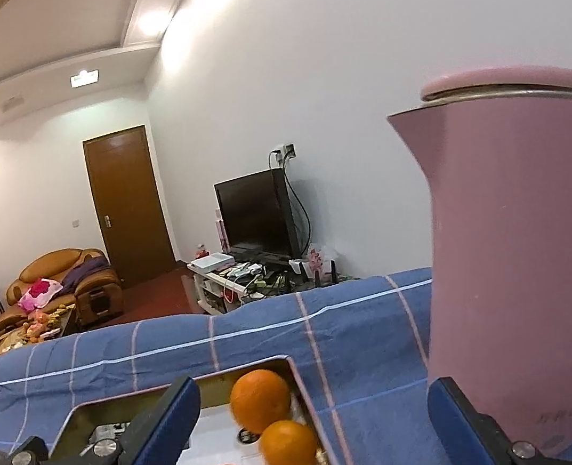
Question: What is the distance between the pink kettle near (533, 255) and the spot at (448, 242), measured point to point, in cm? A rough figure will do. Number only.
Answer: 5

